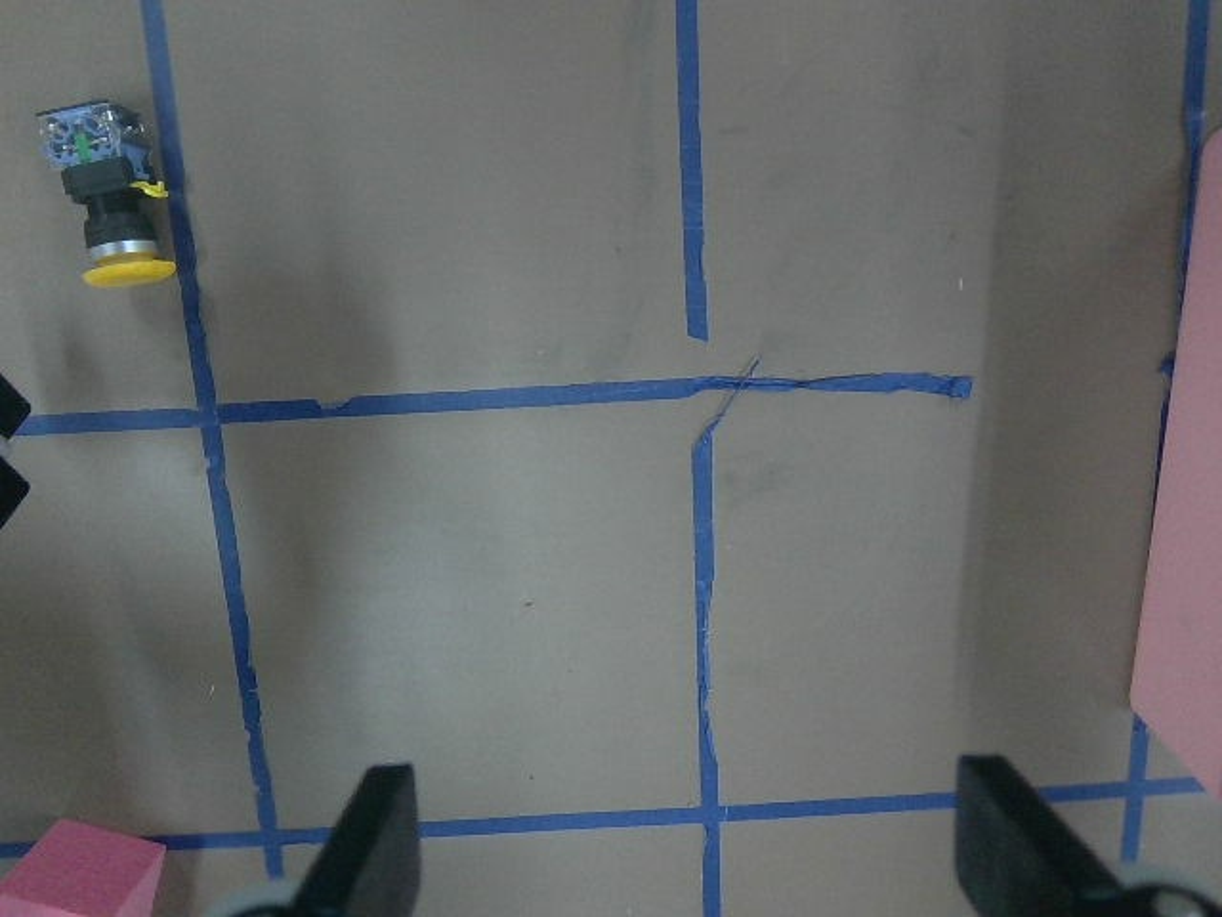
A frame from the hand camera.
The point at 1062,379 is 0.0cm above the work surface.
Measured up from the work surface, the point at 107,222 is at 2.9cm.
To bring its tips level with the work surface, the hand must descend 29.1cm.
